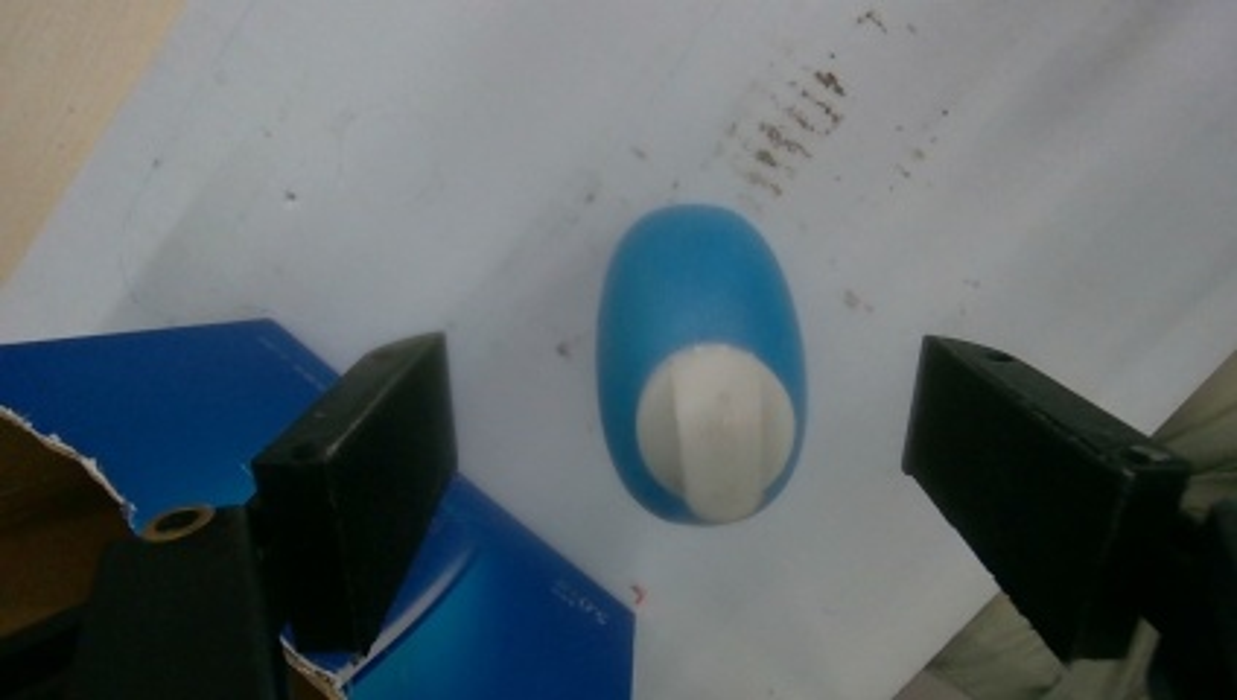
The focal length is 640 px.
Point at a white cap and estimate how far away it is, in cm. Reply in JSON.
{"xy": [716, 415], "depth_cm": 12.4}
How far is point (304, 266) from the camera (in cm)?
32.0
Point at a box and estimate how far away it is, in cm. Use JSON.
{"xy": [147, 409], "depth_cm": 20.7}
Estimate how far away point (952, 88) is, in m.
0.296
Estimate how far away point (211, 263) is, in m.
0.322
